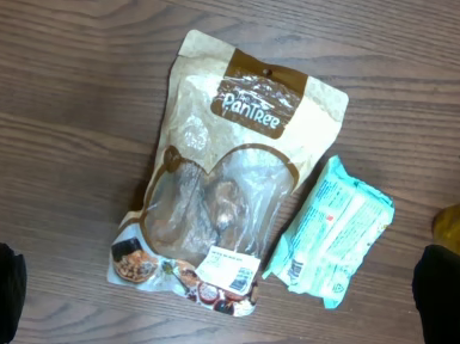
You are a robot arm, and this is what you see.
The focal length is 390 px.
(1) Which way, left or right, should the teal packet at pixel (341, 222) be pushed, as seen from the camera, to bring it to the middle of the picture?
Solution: left
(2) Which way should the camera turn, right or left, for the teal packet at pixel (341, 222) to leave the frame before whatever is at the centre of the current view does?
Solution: left
